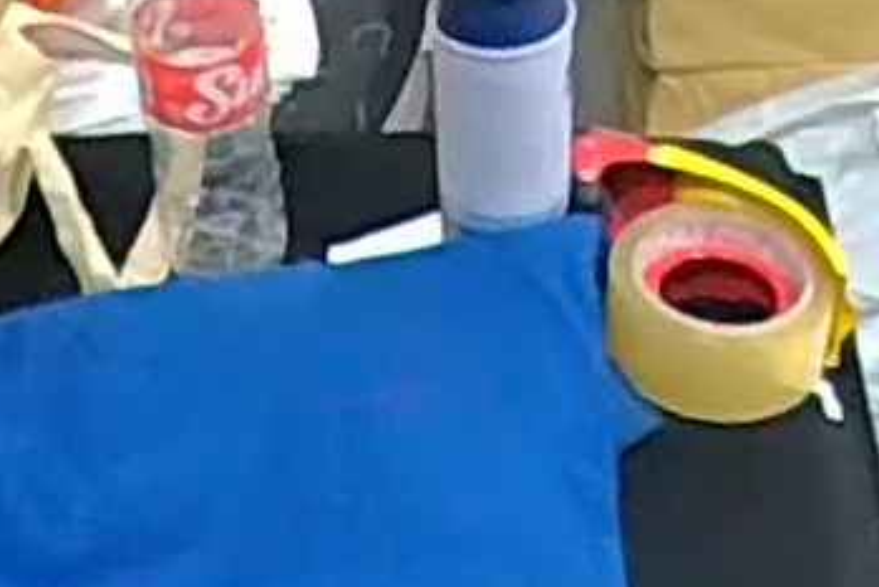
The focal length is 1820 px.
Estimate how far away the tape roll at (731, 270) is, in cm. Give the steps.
Edges: (603, 308), (837, 308)
True size ~ 11.0 cm
Size in pixels = 837 - 603 = 234 px
Depth = focal length * true size / size in pixels = 1820 * 11.0 / 234 = 85.6 cm
